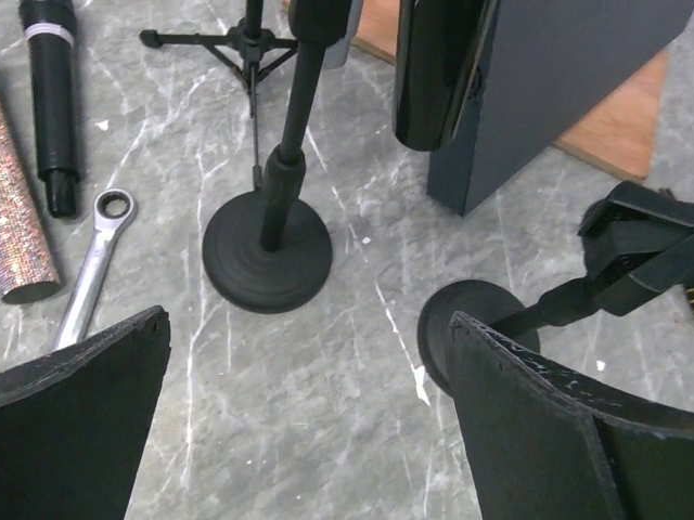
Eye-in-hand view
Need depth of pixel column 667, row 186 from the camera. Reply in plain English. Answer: From the viewpoint of this photo, pixel column 667, row 186 is 53.9 centimeters away.
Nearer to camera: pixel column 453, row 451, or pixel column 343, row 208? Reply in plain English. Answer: Of pixel column 453, row 451 and pixel column 343, row 208, the one in front from the camera's view is pixel column 453, row 451.
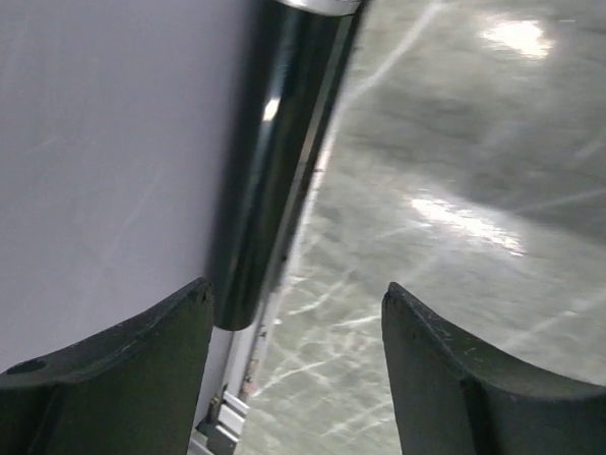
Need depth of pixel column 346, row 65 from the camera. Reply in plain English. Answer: From the viewpoint of this photo, pixel column 346, row 65 is 18.8 centimeters away.
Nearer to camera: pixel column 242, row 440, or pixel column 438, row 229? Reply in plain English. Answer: Of pixel column 242, row 440 and pixel column 438, row 229, the one in front from the camera's view is pixel column 438, row 229.
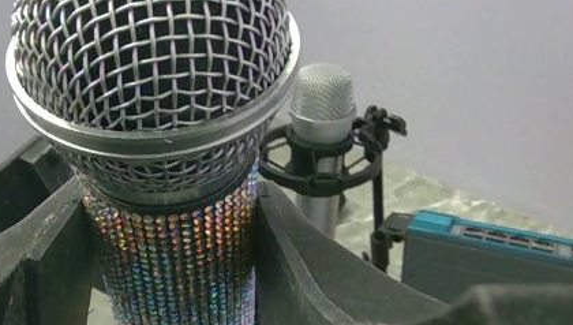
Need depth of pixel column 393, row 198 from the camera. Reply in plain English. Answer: From the viewpoint of this photo, pixel column 393, row 198 is 88.7 centimeters away.
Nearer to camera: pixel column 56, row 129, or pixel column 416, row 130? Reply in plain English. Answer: Of pixel column 56, row 129 and pixel column 416, row 130, the one in front from the camera's view is pixel column 56, row 129.
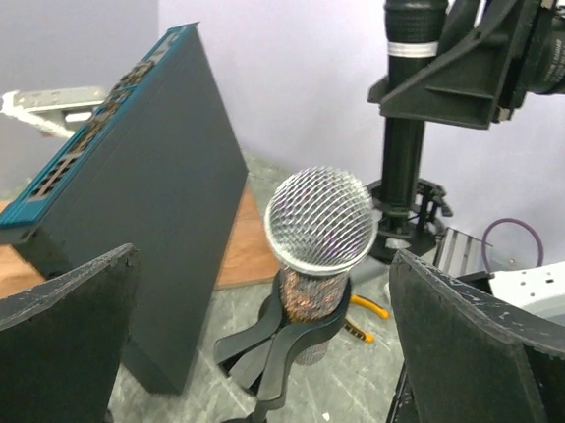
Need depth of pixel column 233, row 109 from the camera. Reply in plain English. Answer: From the viewpoint of this photo, pixel column 233, row 109 is 92.6 centimeters away.
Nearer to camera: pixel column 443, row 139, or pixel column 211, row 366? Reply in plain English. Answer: Of pixel column 443, row 139 and pixel column 211, row 366, the one in front from the camera's view is pixel column 211, row 366.
